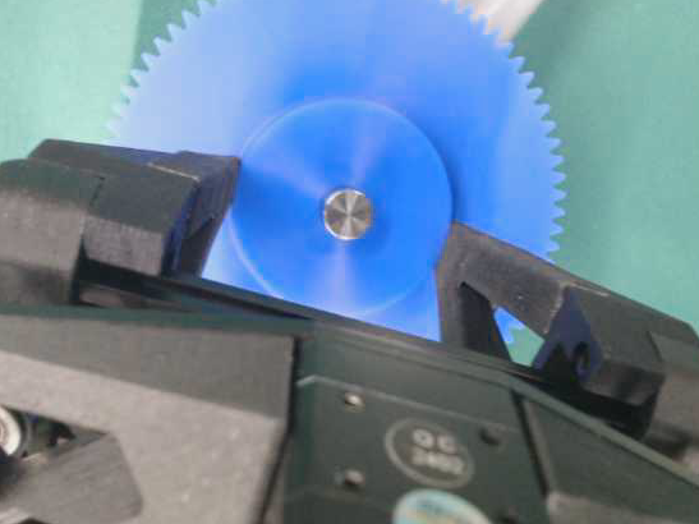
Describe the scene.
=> A large blue toothed gear with a round metal piece at its center is seen from above against a green surface. The black fingers of a gripper reach in from the left and right, with the gripper's body across the bottom. Part of a pale object shows at the top edge.
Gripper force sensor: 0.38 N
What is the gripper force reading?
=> The gripper force sensor reads 0.38 N.
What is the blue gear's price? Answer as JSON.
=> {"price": null, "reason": "The price can't be told from the photo."}
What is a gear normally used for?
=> A gear is normally used to transmit rotation and torque to other parts of a machine.
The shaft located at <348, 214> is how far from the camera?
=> 17.9 cm.
